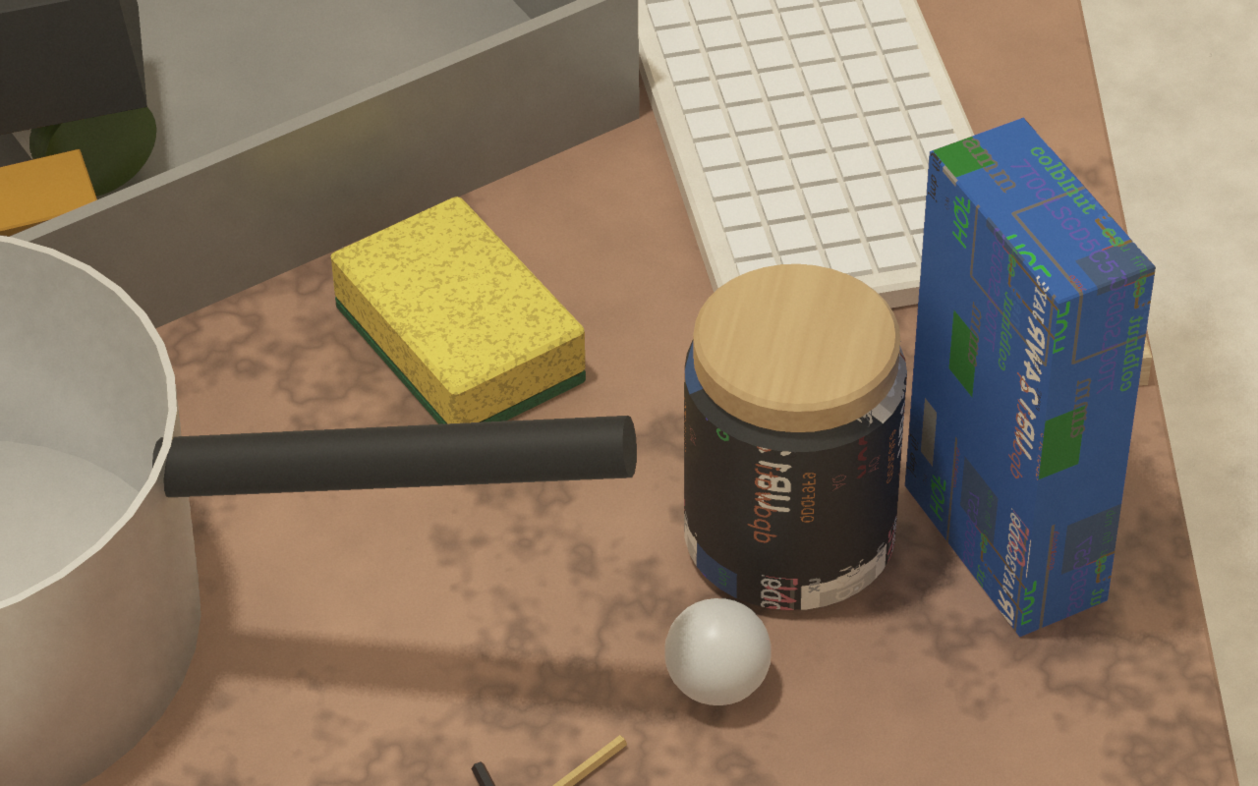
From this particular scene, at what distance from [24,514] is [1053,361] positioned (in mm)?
419

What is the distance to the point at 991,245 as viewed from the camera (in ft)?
3.902

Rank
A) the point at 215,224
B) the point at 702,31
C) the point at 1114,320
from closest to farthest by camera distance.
the point at 1114,320 → the point at 215,224 → the point at 702,31

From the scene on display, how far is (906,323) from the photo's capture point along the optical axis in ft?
4.604

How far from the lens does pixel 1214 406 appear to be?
2.370 metres

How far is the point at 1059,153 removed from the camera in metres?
1.474

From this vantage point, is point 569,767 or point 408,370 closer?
point 569,767

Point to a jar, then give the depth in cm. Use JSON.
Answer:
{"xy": [793, 436], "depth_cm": 122.5}

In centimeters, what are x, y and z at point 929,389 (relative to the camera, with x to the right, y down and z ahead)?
(11.4, -0.1, 128.4)

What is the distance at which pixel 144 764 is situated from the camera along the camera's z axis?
4.099 feet

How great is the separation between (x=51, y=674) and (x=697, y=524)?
0.832 feet

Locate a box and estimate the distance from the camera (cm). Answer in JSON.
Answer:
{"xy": [1024, 372], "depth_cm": 120.0}

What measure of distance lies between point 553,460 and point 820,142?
1.092 feet

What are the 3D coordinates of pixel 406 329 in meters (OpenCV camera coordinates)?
(-0.090, -0.026, 1.360)

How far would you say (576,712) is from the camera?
1264 millimetres

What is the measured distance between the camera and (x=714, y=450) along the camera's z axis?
1245 mm

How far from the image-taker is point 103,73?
139.4 centimetres

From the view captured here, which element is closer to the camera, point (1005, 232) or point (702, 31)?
point (1005, 232)

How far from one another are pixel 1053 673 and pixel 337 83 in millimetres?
444
